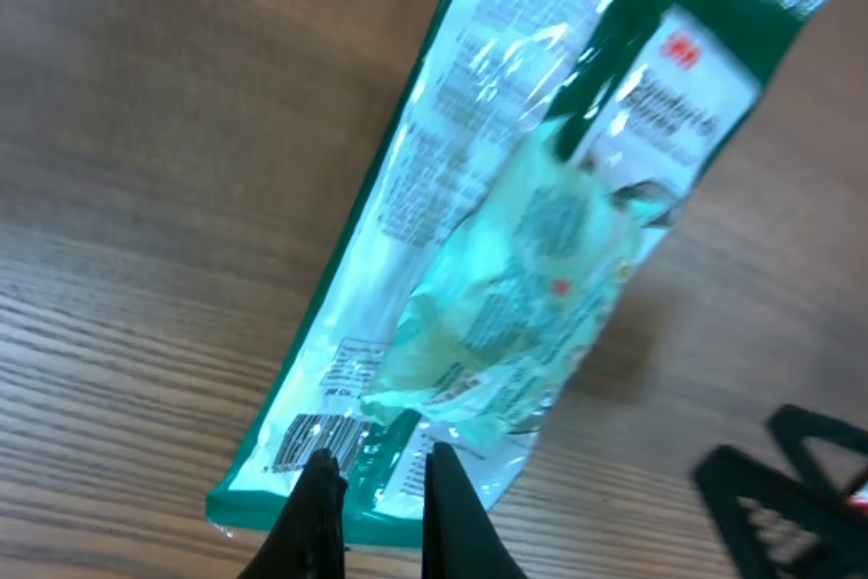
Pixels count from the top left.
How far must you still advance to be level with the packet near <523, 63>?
I'd say 127 mm.

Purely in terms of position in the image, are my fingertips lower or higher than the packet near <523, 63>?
In the image, the fingertips appear lower than the packet near <523, 63>.

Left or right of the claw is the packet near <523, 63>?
Going by the photo, right.

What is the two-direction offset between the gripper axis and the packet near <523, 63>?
Move 44 mm right and 63 mm up.

